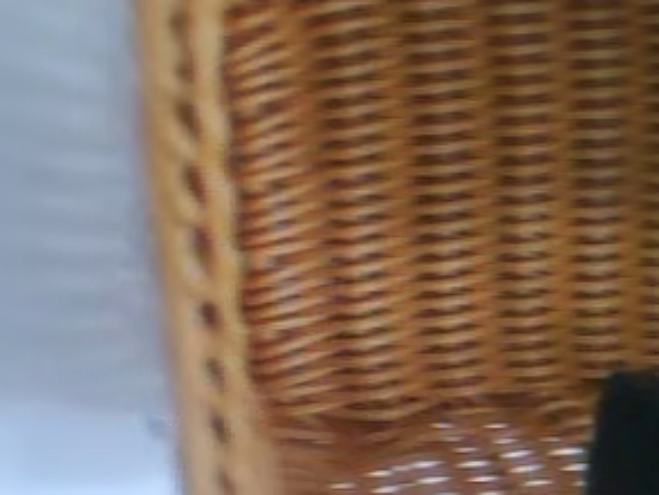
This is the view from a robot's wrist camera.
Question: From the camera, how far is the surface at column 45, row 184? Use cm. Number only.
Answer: 28.8

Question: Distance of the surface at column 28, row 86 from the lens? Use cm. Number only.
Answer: 28.1

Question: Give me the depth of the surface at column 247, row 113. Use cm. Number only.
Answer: 27.8

